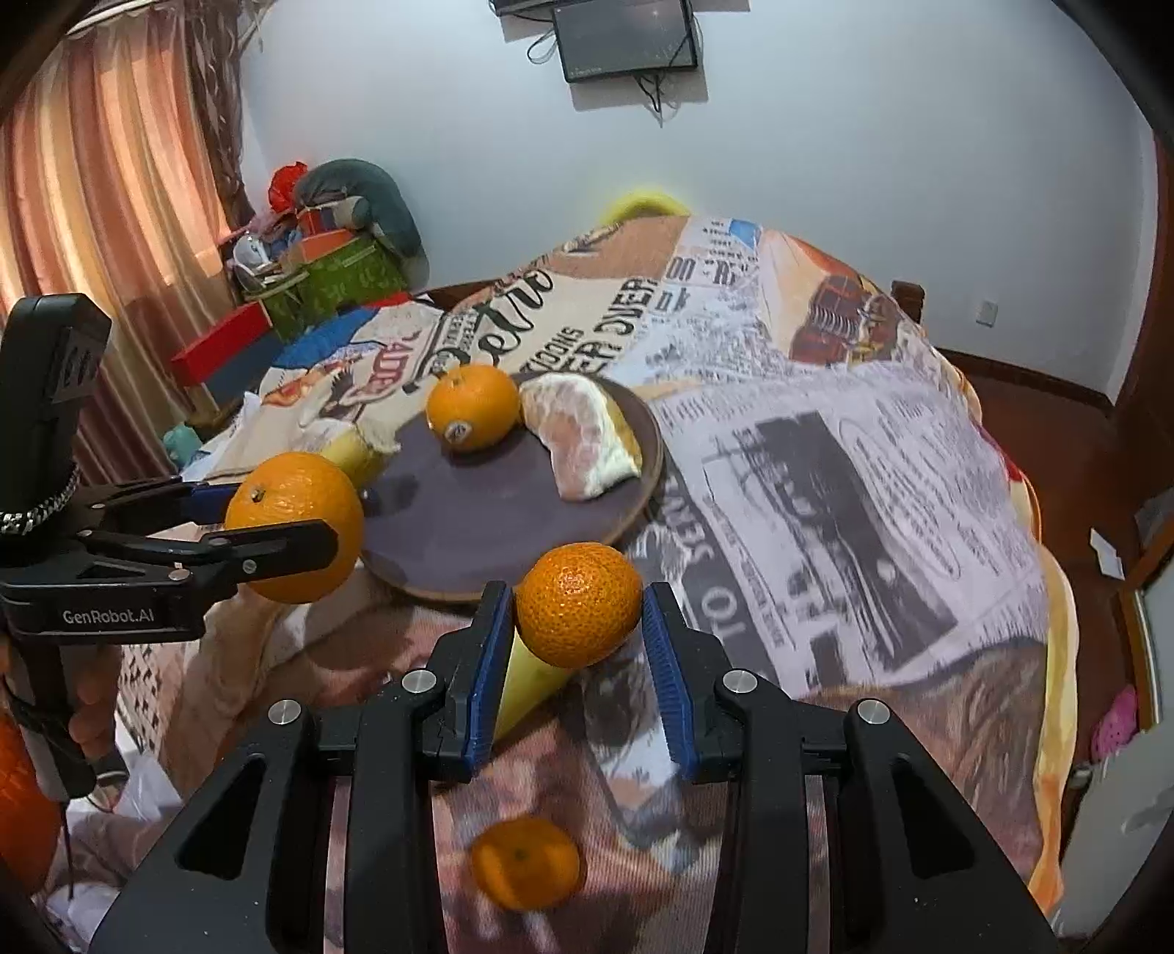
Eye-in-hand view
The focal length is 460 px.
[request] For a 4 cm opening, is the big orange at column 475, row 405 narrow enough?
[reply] nope
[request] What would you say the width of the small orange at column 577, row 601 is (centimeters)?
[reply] My estimate is 3.0 cm.
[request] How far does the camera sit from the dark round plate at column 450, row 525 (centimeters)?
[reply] It's 25.3 cm away.
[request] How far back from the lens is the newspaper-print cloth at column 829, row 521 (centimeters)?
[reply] It's about 21.6 cm away.
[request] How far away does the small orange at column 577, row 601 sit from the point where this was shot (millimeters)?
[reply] 109 mm or so.
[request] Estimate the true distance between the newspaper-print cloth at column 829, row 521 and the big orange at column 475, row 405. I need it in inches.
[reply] roughly 8.5 in
